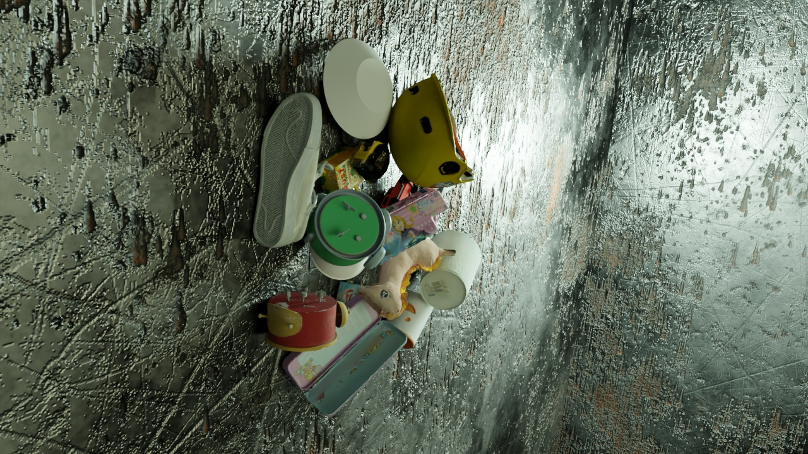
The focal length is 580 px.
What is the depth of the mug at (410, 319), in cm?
130.7
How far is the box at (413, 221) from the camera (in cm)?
113.0
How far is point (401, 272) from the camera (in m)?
1.127
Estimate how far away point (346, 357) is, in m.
1.043
